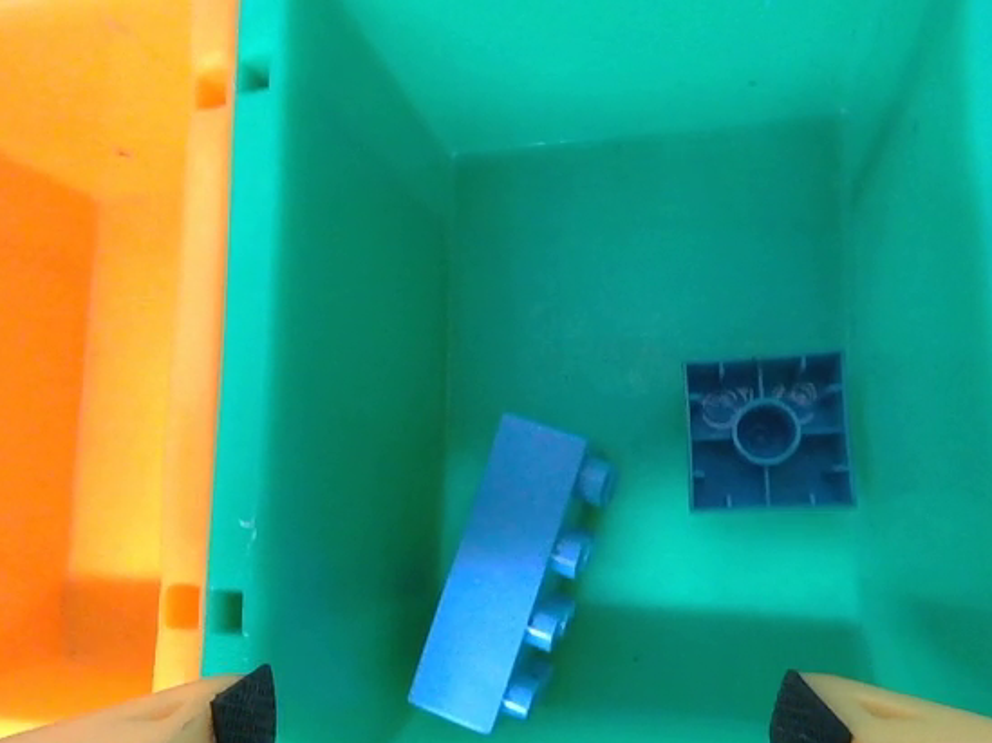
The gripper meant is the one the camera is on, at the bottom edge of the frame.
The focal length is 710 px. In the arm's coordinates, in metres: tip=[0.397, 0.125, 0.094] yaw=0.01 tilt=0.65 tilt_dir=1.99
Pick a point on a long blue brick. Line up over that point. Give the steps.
Long blue brick: pixel (499, 570)
Going straight down, the gripper lands at: (615, 634)
Error right in the image ≈ -0.018 m
Error up in the image ≈ 0.016 m
Image right, in the arm's axes = (cos(yaw), sin(yaw)) = (cos(0.01), sin(0.01)) = (1.000, 0.010)
Image up, in the arm's axes = (-sin(yaw), cos(yaw)) = (-0.010, 1.000)
Move = error right · image right + error up · image up = -0.018 · (1.000, 0.010) + 0.016 · (-0.010, 1.000) = (-0.018, 0.016) m
Target = tip + move = (0.397, 0.125) + (-0.018, 0.016) = (0.379, 0.141) m
Distance to move = √((-0.018)² + 0.016²) = 0.024 m
Lined up to begin with (within 0.02 m)? 0.024 ≥ 0.02, so no
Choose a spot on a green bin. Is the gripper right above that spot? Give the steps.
Green bin: pixel (353, 272)
Going straight down, the gripper lands at: (615, 634)
Error right in the image ≈ -0.041 m
Error up in the image ≈ 0.073 m
Image right, in the arm's axes = (cos(yaw), sin(yaw)) = (cos(0.01), sin(0.01)) = (1.000, 0.010)
Image up, in the arm's axes = (-sin(yaw), cos(yaw)) = (-0.010, 1.000)
Move = error right · image right + error up · image up = -0.041 · (1.000, 0.010) + 0.073 · (-0.010, 1.000) = (-0.042, 0.073) m
Target = tip + move = (0.397, 0.125) + (-0.042, 0.073) = (0.355, 0.198) m
Distance to move = √((-0.042)² + 0.073²) = 0.084 m
Lined up (within 0.02 m)? 0.084 ≥ 0.02, so no
